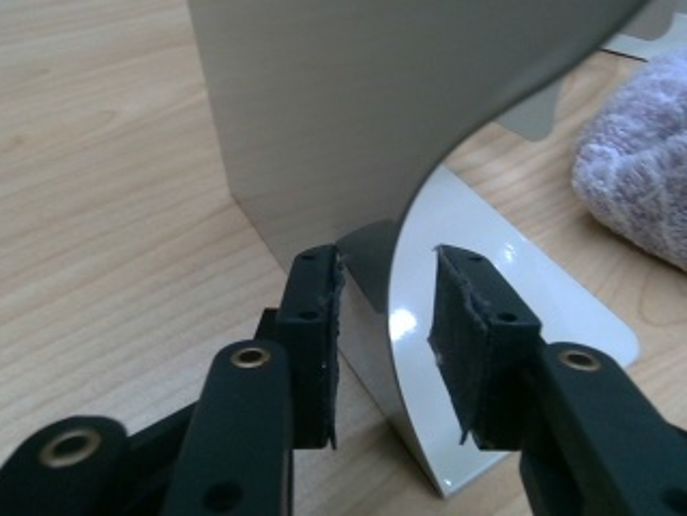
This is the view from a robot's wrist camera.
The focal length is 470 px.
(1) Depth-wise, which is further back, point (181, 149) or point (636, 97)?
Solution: point (181, 149)
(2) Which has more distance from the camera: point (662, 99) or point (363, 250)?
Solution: point (662, 99)
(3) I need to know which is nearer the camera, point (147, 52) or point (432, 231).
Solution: point (432, 231)
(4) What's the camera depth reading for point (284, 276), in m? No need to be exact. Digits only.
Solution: 0.16
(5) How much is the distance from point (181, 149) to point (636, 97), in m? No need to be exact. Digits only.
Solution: 0.19
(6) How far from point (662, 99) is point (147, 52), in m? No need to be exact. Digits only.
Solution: 0.26
